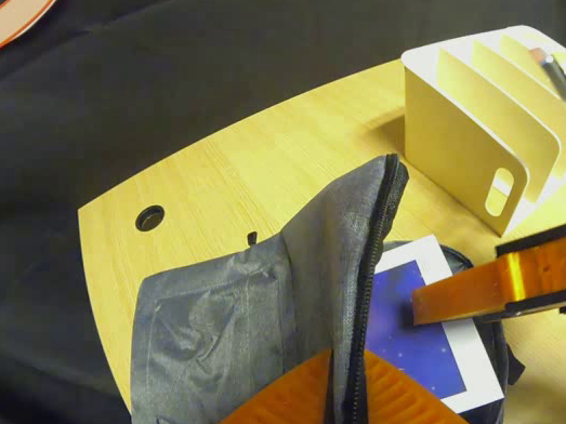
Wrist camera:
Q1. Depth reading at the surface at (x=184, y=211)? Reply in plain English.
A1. The camera sees the surface at (x=184, y=211) at a depth of 0.530 m.

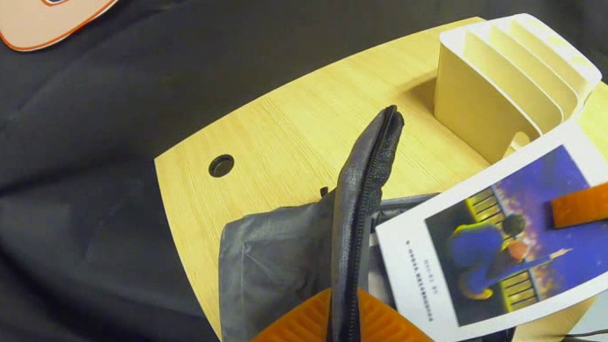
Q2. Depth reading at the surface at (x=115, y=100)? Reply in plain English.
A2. The camera sees the surface at (x=115, y=100) at a depth of 0.415 m.

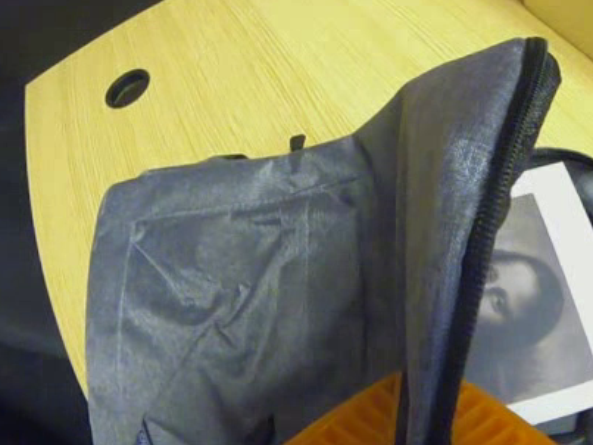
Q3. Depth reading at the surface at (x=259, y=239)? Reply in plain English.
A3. The camera sees the surface at (x=259, y=239) at a depth of 0.319 m.

